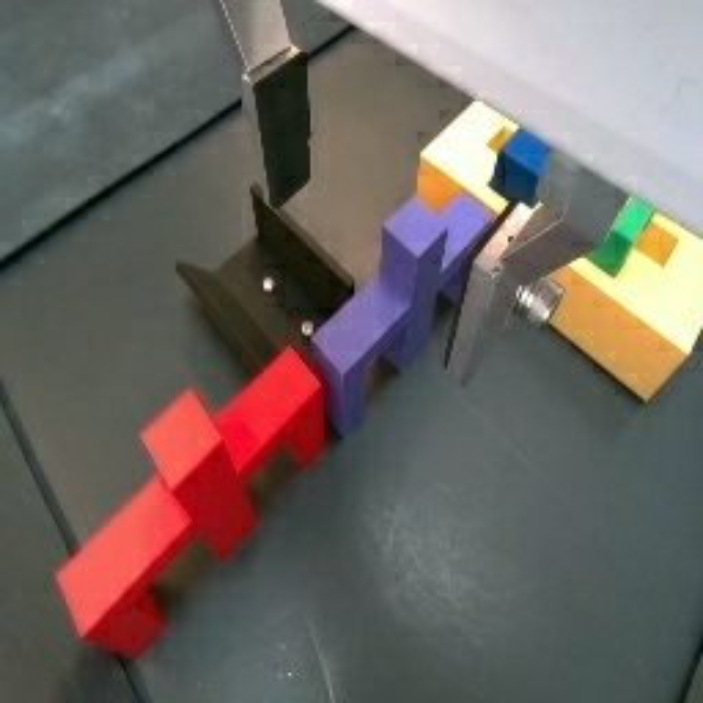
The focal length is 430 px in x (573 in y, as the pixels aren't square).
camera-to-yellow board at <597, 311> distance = 32.1 cm
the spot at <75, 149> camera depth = 41.4 cm
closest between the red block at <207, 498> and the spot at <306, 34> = the red block at <207, 498>
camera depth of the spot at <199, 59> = 46.9 cm
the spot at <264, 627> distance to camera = 26.6 cm
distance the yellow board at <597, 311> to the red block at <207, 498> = 29.1 cm
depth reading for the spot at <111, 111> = 42.8 cm
